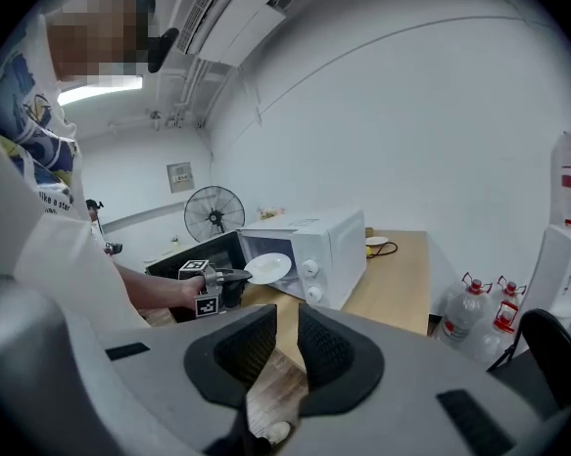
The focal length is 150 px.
Tell me the distance from the camera to the microwave at pixel <307, 250>. A rough figure will do.
32 centimetres.
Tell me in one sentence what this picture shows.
A person uses a hand-held gripper to hold a white plate in front of an open white microwave on a wooden table.
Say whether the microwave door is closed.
No, the microwave door is open.
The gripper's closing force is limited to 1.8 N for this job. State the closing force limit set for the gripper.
1.8 N
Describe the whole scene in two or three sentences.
In a white-walled room, a white microwave stands open on a wooden table while a person at the left holds a white plate near it with a gripper. A black fan stands in the background, and large clear bottles with red caps sit to the right of the table. The dark jaws of the camera's own gripper are at the bottom of the view.
